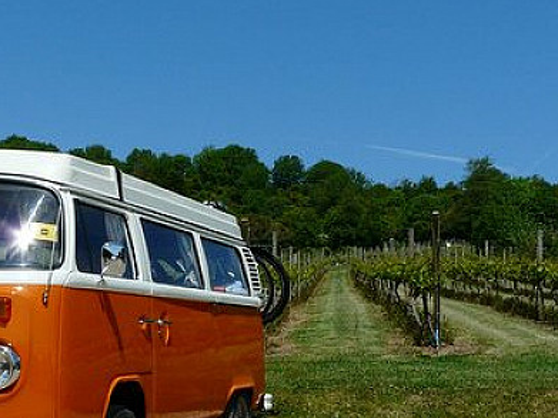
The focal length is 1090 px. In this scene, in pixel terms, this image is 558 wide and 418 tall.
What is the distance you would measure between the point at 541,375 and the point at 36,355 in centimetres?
941

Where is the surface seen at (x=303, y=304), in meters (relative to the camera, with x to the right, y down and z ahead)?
(0.87, 3.42, 39.02)

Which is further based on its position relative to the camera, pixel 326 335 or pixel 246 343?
pixel 326 335

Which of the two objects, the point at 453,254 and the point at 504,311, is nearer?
the point at 504,311

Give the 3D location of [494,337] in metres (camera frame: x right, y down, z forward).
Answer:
(4.71, 2.81, 23.81)

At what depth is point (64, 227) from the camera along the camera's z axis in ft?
22.1

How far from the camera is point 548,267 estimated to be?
2997 cm

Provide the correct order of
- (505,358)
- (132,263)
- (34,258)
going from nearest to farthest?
(34,258) → (132,263) → (505,358)

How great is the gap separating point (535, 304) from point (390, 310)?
4.21 meters

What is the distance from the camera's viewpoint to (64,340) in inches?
253

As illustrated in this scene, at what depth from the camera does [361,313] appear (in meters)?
33.8

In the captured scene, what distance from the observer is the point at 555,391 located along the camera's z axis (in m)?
11.9

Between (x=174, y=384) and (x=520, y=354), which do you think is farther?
(x=520, y=354)

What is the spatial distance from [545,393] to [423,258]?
59.2ft

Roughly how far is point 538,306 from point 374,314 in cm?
576

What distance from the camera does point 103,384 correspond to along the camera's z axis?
6920mm

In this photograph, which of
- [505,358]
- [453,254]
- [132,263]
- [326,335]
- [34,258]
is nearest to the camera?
[34,258]

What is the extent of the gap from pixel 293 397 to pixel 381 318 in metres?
19.1

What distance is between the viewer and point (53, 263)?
6.56 meters

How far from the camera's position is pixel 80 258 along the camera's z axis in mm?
6817

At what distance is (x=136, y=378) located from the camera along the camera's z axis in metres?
7.45

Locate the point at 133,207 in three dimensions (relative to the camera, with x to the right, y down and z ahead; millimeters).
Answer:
(-1063, -10, 7983)

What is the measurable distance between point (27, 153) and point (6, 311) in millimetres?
1230
